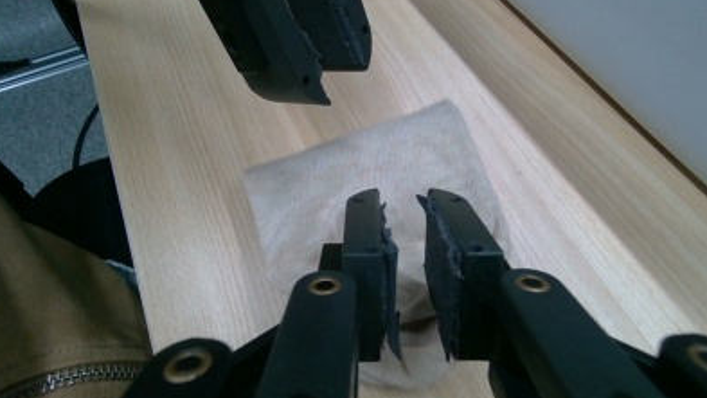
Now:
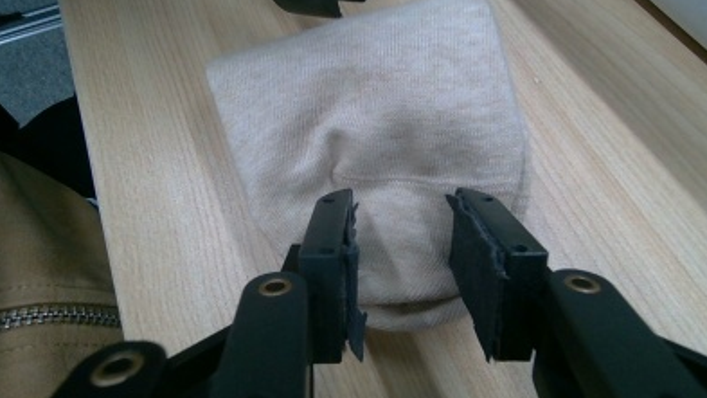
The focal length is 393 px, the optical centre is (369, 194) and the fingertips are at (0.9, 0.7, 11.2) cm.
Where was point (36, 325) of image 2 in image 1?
[78, 384]
